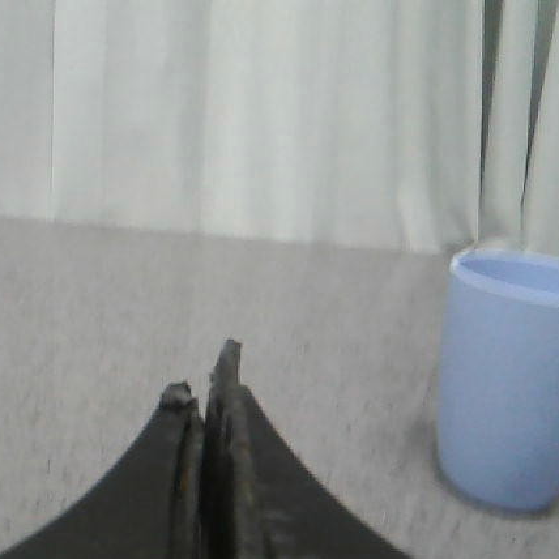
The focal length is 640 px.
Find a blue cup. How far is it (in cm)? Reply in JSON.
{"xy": [536, 323], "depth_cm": 26.1}
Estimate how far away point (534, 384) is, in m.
0.271
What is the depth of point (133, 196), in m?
0.783
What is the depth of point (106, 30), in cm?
72.2
